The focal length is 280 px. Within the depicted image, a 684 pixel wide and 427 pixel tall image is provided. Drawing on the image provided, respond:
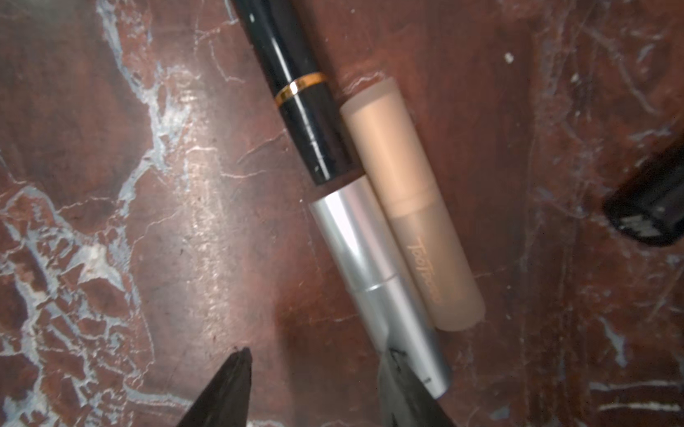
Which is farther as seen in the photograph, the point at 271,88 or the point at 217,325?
the point at 217,325

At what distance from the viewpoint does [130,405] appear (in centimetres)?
11.6

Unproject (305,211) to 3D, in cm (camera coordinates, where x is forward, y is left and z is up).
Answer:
(11.2, 1.5, 0.1)

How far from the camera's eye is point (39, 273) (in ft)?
0.350

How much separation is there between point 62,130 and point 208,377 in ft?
0.374

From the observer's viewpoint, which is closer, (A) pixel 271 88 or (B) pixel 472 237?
(A) pixel 271 88

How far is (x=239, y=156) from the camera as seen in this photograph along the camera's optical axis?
10.8cm

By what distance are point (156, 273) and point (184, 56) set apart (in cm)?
8.3

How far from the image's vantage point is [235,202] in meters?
0.109

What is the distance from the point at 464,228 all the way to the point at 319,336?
0.072m

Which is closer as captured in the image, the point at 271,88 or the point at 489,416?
the point at 271,88

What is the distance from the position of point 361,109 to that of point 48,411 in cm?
18.1

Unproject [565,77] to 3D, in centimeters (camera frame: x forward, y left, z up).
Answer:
(11.3, -8.3, 4.8)

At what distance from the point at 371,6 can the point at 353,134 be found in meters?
0.049

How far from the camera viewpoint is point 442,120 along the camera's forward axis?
0.112 metres

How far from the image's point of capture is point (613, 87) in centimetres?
11.5

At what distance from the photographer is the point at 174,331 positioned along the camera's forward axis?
114 millimetres

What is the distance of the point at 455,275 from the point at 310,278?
5.4cm

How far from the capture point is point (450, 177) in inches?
4.51

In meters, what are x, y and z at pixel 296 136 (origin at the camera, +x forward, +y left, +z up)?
(0.092, 0.016, 0.024)

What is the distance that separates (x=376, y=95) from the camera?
0.297 feet
